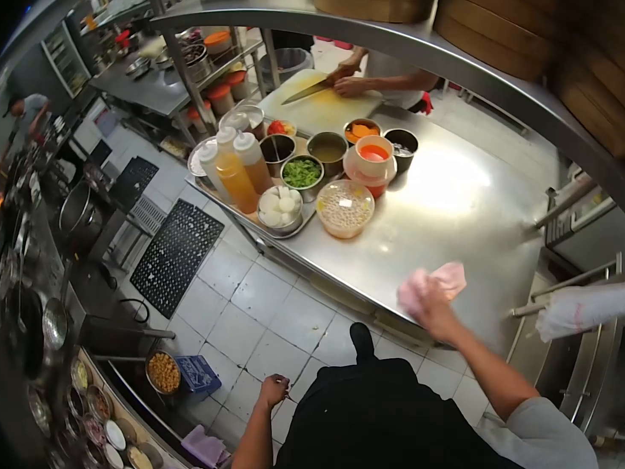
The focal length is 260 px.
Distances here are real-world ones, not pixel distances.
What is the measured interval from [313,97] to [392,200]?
19.27 inches

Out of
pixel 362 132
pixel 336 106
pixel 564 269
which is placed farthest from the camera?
pixel 564 269

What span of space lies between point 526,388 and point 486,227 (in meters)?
0.514

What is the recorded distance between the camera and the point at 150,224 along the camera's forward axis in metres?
1.662

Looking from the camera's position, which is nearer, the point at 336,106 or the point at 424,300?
the point at 424,300

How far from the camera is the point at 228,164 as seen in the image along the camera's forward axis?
60.2 centimetres

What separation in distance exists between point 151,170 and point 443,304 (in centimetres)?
216.3

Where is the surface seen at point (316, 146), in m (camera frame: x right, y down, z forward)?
(0.007, -0.259, 0.744)

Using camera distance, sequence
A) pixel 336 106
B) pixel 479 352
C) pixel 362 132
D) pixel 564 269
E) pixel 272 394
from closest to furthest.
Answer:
pixel 479 352 → pixel 272 394 → pixel 362 132 → pixel 336 106 → pixel 564 269

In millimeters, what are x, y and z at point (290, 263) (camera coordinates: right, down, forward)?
(-132, 169, 1519)

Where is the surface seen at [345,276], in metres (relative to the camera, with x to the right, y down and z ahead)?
(0.087, 0.110, 0.685)

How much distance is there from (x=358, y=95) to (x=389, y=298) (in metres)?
0.722

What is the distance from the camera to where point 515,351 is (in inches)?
41.57

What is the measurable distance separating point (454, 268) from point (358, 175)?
363 mm

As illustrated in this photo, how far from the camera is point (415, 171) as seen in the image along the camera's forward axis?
2.579 ft

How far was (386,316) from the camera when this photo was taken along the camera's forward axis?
3.543 ft

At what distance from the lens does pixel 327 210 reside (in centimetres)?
65.1

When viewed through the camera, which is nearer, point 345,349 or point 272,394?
point 272,394

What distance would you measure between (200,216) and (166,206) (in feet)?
1.052

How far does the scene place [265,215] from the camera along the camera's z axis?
650mm

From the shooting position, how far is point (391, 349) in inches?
48.76

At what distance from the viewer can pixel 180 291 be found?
1468mm

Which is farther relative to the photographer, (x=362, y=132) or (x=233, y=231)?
(x=233, y=231)
